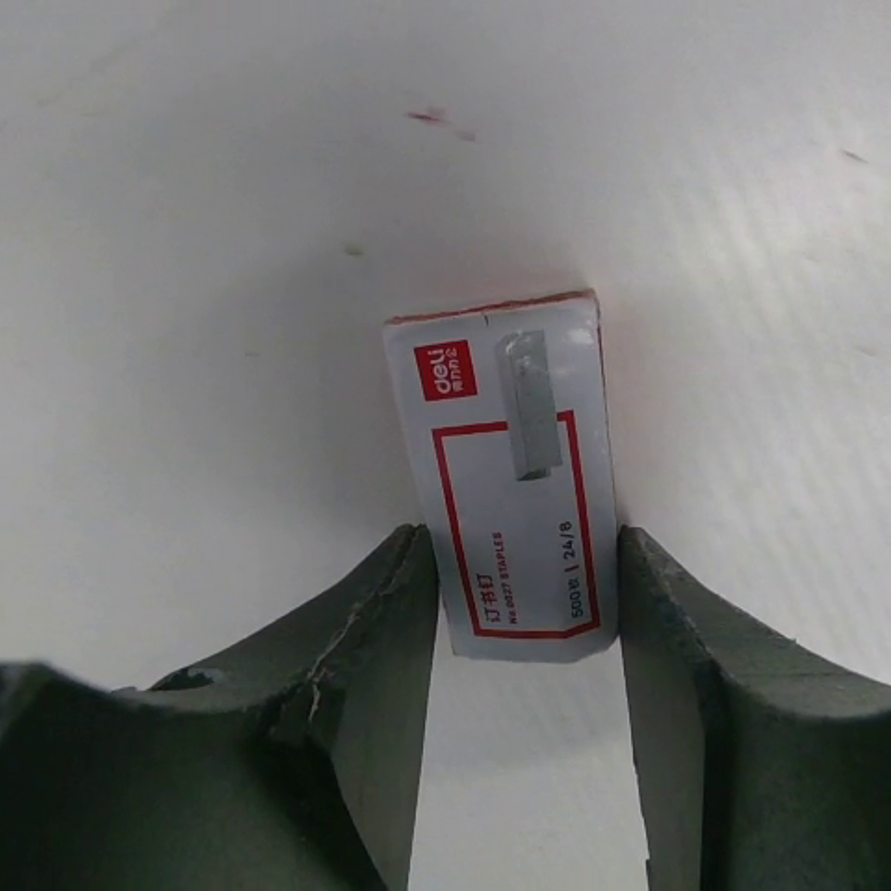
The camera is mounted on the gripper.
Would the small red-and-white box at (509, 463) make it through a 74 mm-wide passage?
yep

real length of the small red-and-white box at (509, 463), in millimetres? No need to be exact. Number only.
68

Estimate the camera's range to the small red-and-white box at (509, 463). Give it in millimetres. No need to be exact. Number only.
128

